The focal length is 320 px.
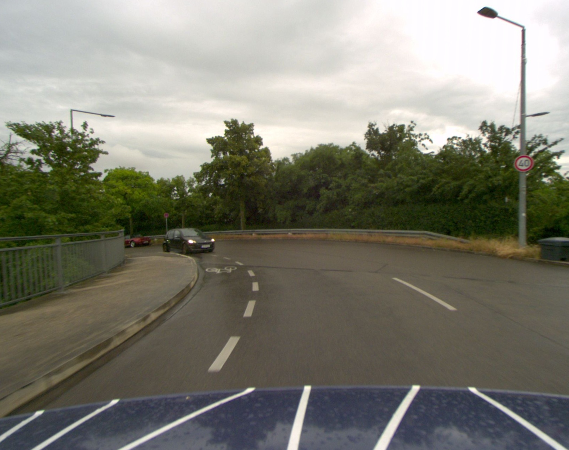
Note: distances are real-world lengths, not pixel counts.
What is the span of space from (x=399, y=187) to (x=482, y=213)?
5.56 meters

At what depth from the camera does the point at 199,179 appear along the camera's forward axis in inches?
1130

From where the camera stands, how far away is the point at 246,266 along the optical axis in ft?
40.5

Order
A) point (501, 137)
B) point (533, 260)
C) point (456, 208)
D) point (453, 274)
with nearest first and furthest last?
point (453, 274)
point (533, 260)
point (501, 137)
point (456, 208)

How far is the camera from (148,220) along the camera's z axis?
44732 mm

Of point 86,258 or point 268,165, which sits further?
point 268,165

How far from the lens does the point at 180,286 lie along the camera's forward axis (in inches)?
321

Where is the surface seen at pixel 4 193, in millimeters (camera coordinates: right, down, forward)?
(-9702, -1098, 12017)

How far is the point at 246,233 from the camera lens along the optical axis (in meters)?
29.5

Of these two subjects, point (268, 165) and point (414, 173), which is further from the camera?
point (268, 165)

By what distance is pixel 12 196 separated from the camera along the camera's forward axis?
40.4ft

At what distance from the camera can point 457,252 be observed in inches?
519

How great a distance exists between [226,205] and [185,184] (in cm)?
513

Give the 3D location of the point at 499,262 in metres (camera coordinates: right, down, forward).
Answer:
(7.83, 1.35, 11.04)

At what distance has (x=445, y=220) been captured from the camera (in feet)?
55.7

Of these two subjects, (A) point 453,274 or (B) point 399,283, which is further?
(A) point 453,274

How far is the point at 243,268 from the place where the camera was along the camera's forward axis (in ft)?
38.6

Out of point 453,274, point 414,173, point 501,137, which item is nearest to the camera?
point 453,274

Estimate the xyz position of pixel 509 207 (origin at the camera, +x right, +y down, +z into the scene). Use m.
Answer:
(10.05, -0.79, 13.50)

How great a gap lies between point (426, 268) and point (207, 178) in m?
23.1

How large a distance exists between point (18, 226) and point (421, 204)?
18593 mm

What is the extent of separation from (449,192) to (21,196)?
18665mm

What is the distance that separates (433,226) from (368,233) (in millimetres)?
3738
